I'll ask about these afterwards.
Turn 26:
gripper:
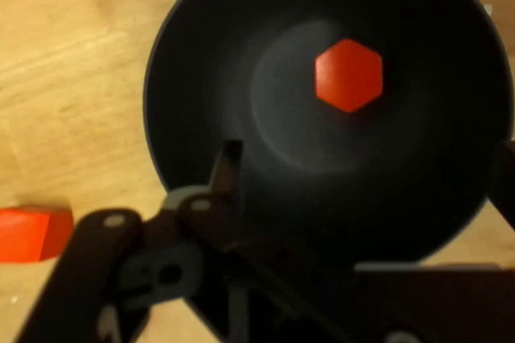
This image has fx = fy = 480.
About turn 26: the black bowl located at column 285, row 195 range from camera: 28.6 centimetres.
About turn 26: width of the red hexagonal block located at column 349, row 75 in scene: 3.4 centimetres.
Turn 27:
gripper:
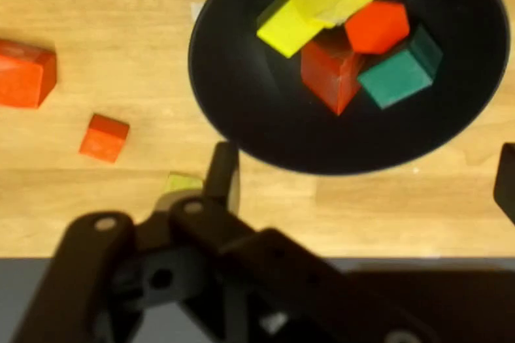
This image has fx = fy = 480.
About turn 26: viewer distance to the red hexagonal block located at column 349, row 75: 24.6 centimetres.
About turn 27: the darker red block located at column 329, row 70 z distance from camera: 29.7 centimetres.
